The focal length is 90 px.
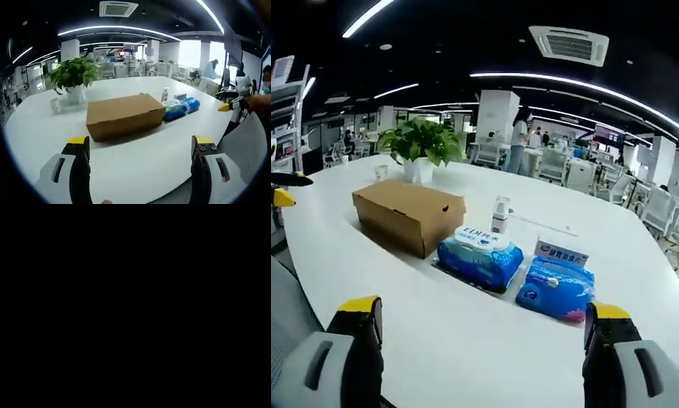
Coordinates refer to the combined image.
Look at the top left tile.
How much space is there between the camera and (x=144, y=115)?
1.018ft

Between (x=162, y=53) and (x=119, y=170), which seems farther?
(x=162, y=53)

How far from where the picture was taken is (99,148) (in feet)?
0.831

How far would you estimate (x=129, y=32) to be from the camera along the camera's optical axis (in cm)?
449.5

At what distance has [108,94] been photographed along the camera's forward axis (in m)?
0.654

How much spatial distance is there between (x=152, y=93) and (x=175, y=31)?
5.417 m

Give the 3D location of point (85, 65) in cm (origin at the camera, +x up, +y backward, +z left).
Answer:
(21.6, -48.7, 35.7)

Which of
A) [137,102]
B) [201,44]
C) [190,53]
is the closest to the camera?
[137,102]

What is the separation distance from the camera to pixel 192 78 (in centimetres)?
419.8

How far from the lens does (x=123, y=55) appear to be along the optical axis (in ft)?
18.850

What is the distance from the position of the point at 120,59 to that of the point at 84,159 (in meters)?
6.102

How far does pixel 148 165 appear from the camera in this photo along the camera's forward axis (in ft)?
0.697

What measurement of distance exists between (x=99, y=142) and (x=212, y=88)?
8.692ft

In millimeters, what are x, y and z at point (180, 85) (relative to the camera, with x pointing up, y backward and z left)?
(160, -992, -502)

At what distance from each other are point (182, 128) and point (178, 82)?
34.63 inches

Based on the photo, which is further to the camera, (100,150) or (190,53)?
(190,53)

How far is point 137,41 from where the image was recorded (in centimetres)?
623.9
